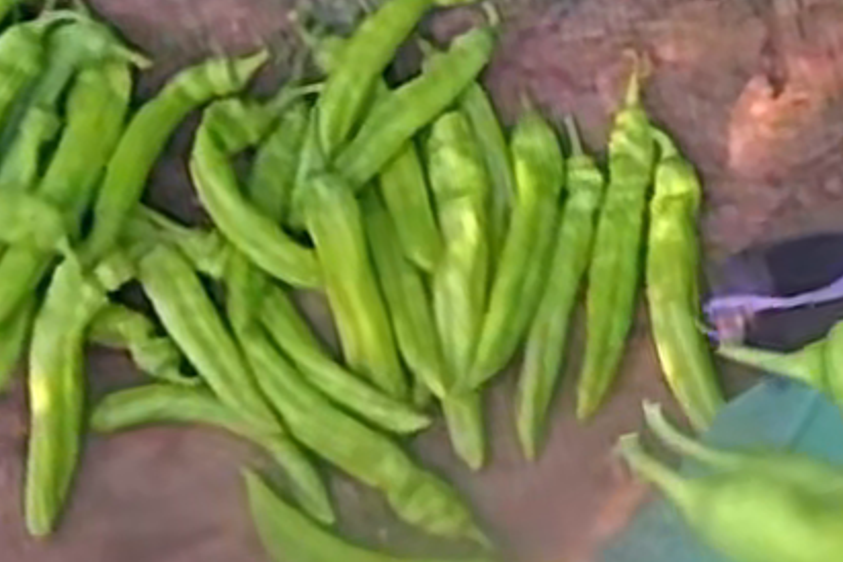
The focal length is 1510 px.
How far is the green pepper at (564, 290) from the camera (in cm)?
109.0
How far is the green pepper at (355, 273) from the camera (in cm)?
105.2
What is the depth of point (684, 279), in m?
1.085
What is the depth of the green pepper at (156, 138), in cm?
108.6
